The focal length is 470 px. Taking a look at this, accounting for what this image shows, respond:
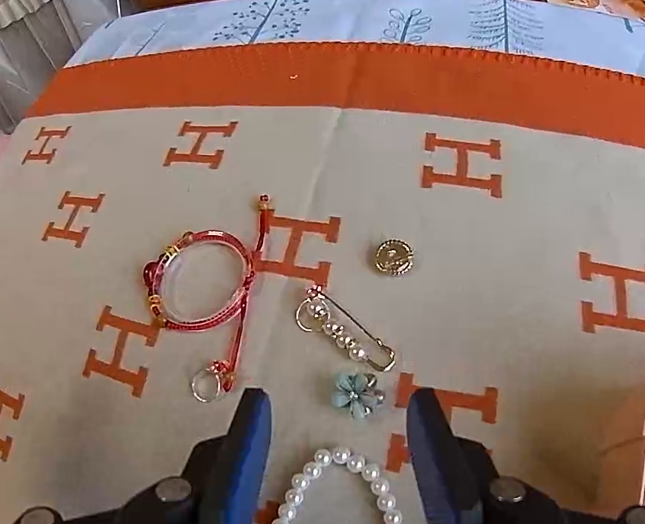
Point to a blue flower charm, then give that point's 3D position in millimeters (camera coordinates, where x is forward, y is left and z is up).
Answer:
[357, 393], at (198, -15, -58)

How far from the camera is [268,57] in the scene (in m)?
0.343

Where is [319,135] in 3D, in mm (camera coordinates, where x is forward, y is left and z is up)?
(288, 2, 80)

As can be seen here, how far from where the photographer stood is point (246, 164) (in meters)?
0.288

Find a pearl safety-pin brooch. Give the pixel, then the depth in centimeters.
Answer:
(346, 328), 22.1 centimeters

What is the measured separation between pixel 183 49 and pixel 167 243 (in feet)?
0.723

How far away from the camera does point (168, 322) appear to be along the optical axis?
23.8cm

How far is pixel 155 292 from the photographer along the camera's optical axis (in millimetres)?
248

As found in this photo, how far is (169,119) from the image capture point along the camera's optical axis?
330mm

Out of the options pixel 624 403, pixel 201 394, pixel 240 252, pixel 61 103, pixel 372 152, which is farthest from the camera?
pixel 61 103

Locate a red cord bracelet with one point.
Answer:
(200, 284)

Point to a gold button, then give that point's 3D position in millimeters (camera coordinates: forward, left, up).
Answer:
(394, 258), at (231, -36, 2)

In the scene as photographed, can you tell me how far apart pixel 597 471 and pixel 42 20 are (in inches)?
56.28

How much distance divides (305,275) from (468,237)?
87mm

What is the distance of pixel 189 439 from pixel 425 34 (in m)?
0.326

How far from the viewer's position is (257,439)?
103mm

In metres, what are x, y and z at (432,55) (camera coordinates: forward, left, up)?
(0.310, -0.079, 0.152)

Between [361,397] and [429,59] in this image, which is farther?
[429,59]

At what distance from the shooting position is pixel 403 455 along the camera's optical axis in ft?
0.610

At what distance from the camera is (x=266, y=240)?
0.255m

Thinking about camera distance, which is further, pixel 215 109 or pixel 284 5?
pixel 284 5
